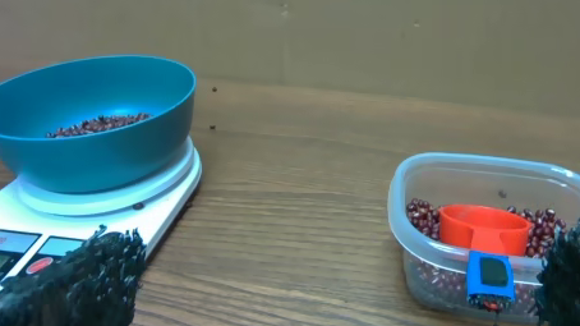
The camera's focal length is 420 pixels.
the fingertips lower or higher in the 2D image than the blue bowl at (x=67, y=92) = lower
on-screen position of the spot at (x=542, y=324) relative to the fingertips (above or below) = below
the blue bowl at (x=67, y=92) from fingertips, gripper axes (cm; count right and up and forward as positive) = (-27.5, -8.7, 29.7)
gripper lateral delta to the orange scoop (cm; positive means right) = 9.0
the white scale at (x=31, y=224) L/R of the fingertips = left
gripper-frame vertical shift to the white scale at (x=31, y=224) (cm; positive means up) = -14.5
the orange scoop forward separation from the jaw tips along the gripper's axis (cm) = 14.0
